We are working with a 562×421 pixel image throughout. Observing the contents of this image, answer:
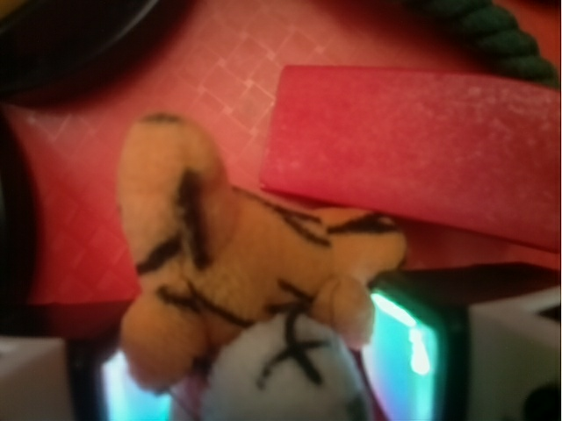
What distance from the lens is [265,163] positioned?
6.3 cm

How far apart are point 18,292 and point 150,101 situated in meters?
0.06

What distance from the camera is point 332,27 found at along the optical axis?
69mm

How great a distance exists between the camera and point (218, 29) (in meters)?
0.07

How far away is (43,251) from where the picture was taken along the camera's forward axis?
0.07m

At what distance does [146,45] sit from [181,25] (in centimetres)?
1.0

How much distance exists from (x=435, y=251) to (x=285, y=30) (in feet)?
0.22

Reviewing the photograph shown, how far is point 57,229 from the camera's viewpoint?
0.237ft

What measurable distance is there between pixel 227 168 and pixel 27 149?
0.177ft

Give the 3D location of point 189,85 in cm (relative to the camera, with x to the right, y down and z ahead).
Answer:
(-1.9, -3.2, 7.1)

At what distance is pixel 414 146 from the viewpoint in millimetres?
54

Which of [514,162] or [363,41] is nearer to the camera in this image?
[514,162]

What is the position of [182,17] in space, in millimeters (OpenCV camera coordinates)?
(-21, -49, 70)

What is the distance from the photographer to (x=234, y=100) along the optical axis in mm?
70

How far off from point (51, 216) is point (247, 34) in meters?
0.07

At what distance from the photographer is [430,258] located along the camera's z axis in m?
0.07

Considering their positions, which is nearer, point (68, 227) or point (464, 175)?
point (464, 175)

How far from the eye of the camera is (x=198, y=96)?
0.07 meters

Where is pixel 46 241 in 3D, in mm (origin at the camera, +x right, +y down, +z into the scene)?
(-58, 7, 72)

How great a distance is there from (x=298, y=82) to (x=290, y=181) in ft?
0.07

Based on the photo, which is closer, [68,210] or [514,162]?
[514,162]
